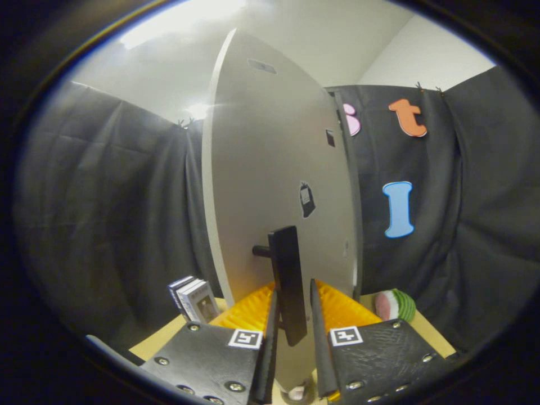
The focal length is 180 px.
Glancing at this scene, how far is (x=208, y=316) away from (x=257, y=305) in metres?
0.794

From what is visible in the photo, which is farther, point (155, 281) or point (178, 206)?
point (178, 206)

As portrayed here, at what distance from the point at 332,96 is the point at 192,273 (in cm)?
120.4

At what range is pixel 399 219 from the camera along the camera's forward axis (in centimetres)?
74.3

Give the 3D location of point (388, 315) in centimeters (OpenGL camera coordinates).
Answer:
(43.2, -49.4, -46.0)

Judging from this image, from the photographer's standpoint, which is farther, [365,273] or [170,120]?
[170,120]

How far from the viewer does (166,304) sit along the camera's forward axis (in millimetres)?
752

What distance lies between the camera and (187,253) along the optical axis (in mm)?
1008

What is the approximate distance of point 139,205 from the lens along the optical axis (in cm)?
79.2

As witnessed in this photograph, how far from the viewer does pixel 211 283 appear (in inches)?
40.68

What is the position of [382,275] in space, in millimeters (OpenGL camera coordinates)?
(591, -450, -779)

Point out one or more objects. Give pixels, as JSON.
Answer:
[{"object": "door sticker", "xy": [306, 199]}]

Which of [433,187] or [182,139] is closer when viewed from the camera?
[433,187]

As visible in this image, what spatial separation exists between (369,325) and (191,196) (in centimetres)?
116.6

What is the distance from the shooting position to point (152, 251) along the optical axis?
0.808 m

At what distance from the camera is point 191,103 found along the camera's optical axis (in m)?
1.204

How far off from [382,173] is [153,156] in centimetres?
125.1

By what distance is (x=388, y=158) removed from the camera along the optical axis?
2.451 feet
